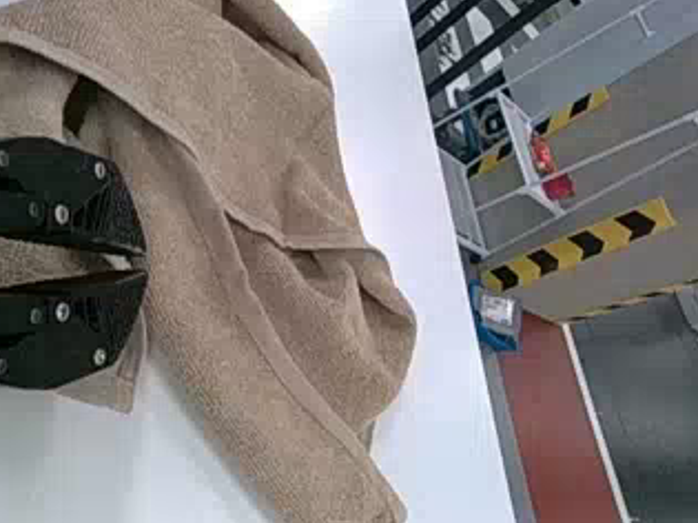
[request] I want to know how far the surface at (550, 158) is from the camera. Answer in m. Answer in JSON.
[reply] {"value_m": 2.09}
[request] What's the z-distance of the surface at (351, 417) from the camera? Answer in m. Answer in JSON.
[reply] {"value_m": 0.30}
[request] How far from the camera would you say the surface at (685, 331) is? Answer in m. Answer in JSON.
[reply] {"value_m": 5.44}
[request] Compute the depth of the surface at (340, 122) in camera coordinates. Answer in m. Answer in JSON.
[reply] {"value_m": 0.47}
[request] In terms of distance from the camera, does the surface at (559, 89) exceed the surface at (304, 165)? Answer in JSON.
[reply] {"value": true}
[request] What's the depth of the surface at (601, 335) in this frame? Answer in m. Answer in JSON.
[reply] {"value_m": 3.40}
